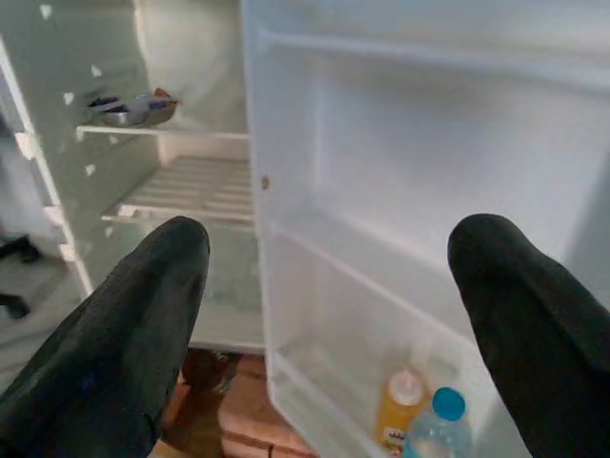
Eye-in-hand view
**Question:** Quick one: depth of pixel (167, 112) in mm? Number only.
**Answer:** 662

**Question:** Quick one: depth of pixel (437, 418) in mm? Number only.
**Answer:** 395

**Question:** Quick one: depth of pixel (542, 287) in mm? Number only.
**Answer:** 69

**Question:** Quick one: depth of pixel (166, 307) in mm? Number only.
**Answer:** 73

